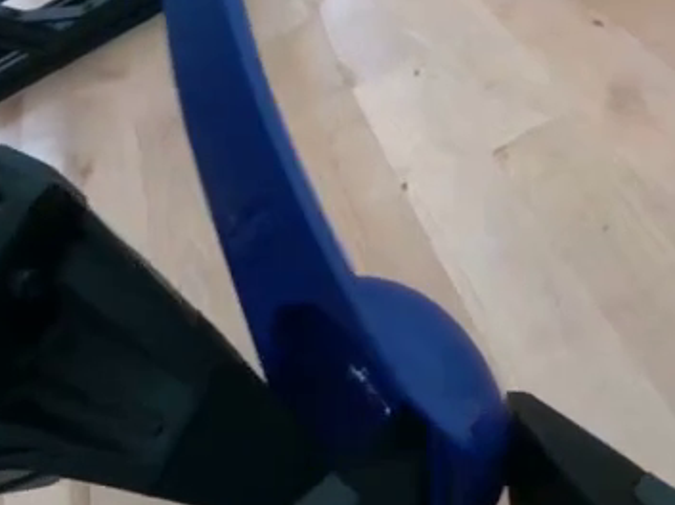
Which direction, up or down in its own view, must the hand go to point right at the handle seen at (222, 138)?
=> up
am i left of the handle seen at (222, 138)
=> no
What is the depth value of the handle seen at (222, 138)?
=> 92 mm
